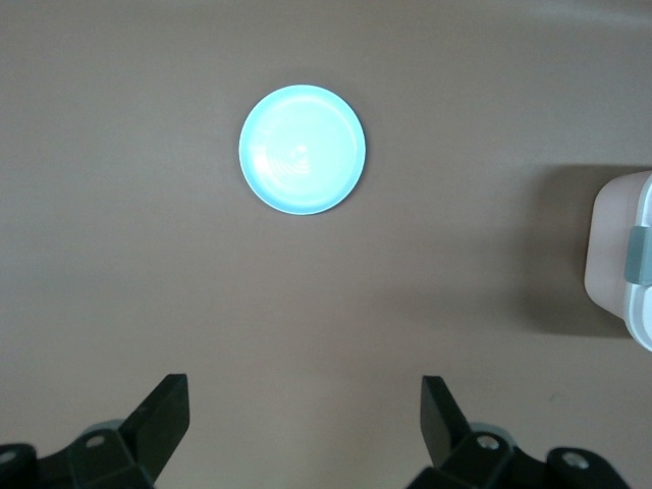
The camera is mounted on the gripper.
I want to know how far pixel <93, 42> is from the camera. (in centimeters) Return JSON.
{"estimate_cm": 58.8}

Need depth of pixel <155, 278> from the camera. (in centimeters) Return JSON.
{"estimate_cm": 63.3}

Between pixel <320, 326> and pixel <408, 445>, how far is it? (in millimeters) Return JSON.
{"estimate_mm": 248}

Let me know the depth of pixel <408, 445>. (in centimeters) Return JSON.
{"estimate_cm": 64.7}

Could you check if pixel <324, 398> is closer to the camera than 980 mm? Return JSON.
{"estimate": true}

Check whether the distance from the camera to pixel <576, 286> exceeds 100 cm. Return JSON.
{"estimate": false}

